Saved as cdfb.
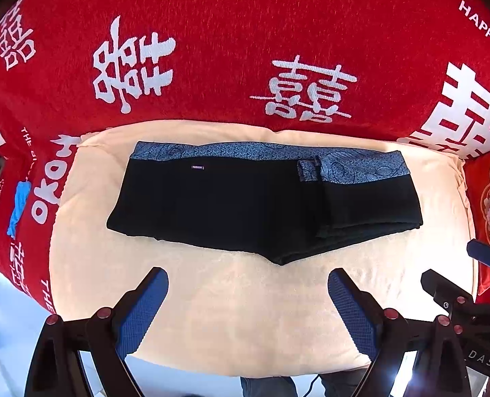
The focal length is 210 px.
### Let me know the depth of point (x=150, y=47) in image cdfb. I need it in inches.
10.4 in

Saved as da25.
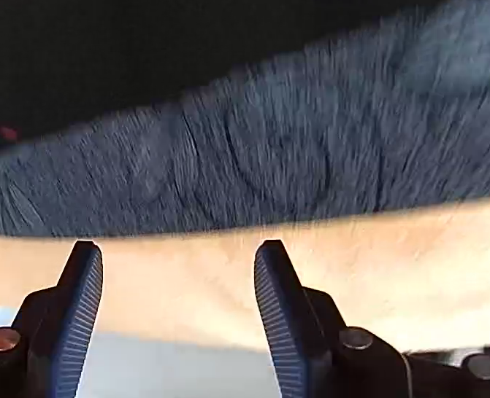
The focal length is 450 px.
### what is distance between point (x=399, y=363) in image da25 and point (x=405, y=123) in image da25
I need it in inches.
3.6 in

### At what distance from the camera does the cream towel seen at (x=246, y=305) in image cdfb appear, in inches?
12.4 in

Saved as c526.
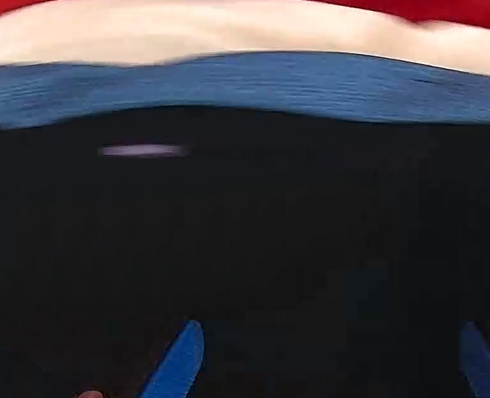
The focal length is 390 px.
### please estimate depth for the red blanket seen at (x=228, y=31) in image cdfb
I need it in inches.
10.1 in

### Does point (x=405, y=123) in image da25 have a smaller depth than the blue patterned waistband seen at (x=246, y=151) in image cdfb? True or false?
True

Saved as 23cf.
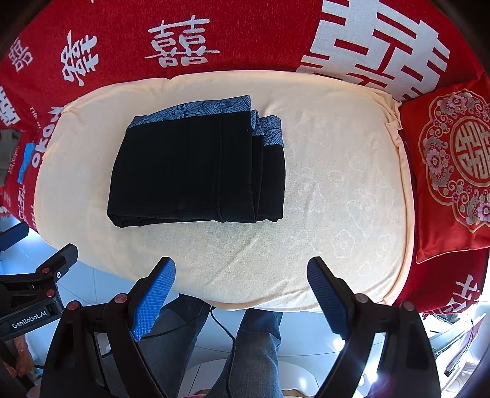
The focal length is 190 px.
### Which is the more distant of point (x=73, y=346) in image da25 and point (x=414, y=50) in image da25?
Point (x=414, y=50) in image da25

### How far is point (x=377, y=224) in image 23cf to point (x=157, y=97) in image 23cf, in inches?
22.5 in

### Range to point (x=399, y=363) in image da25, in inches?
2.9 in

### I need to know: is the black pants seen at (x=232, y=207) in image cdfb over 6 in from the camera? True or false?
True

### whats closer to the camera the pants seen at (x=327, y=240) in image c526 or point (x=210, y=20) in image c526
The pants seen at (x=327, y=240) in image c526

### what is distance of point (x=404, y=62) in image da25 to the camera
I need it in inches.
5.5 in

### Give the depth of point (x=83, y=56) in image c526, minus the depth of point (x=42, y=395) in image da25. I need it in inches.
6.8 in

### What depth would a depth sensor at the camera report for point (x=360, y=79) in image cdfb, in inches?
11.2 in

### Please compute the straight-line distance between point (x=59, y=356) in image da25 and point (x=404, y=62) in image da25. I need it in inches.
5.2 in

